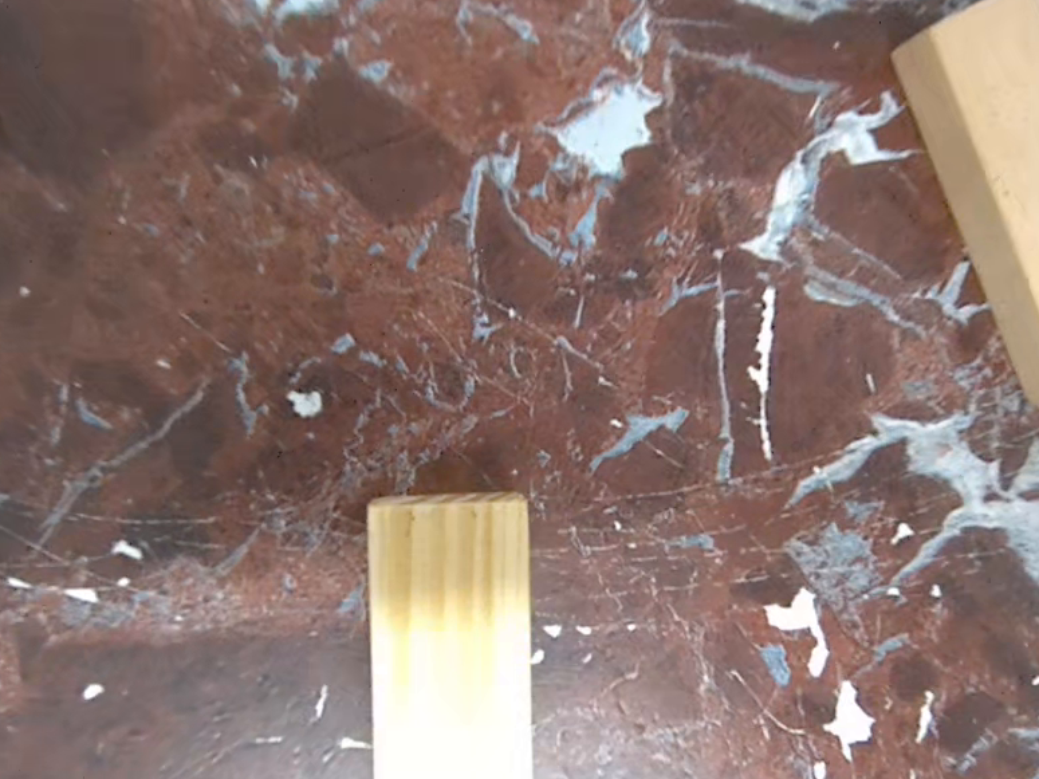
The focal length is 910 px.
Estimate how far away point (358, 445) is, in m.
0.176
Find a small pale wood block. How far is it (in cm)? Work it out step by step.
Location: (451, 673)
Opposite edges: (370, 677), (531, 672)
Apparent size = √((531 - 370)² + (677 - 672)²) = 161 px
Real size ≈ 2.9 cm
Distance = focal length × real size / apparent size = 910 × 2.9 / 161 = 16.4 cm
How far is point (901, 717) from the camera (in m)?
0.191
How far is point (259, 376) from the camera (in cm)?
17.4
